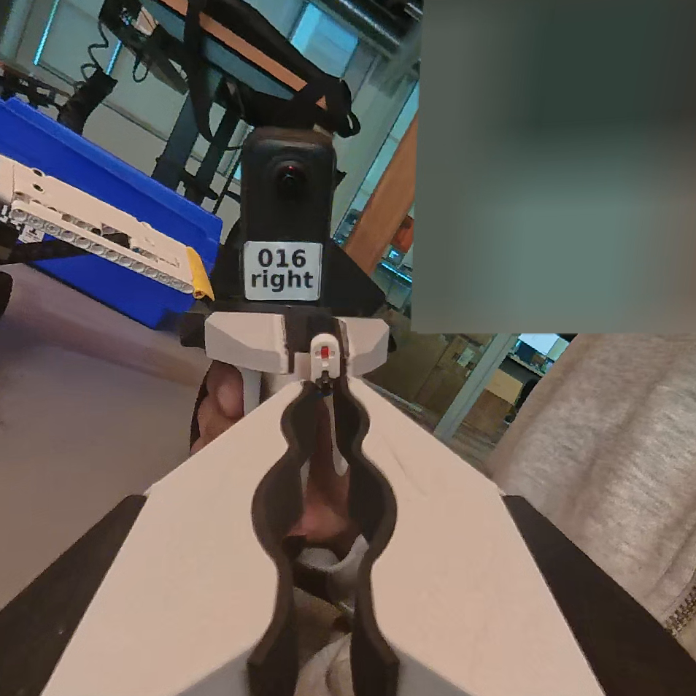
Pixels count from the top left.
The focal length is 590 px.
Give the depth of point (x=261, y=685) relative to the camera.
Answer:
0.064 metres
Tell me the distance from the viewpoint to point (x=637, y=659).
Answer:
0.065 metres
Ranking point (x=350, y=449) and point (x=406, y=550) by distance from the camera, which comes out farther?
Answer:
point (x=350, y=449)
